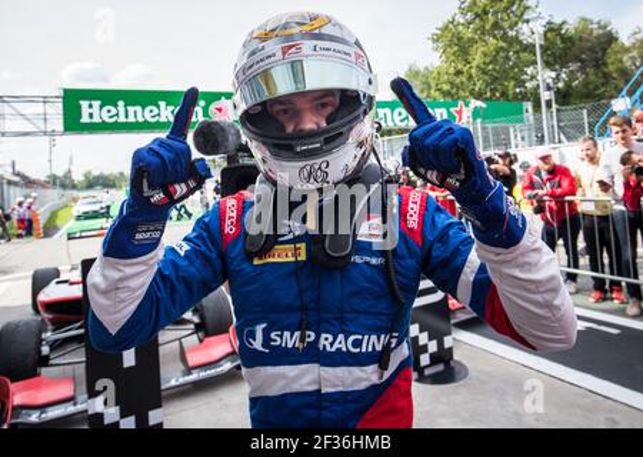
Q: Does the white helmet have a width larger than 60 cm? (Y/N)
A: N.
Q: Can u tell how long the sponsor logo patch at (320, 340) is
In centimeters, please.
A: 26.6
Q: The blue racing glove at (156, 187), length end to end? In centimeters, please.
A: 30.5
Q: distance from camera to the blue racing glove at (156, 187)? In centimeters, please.
A: 102.8
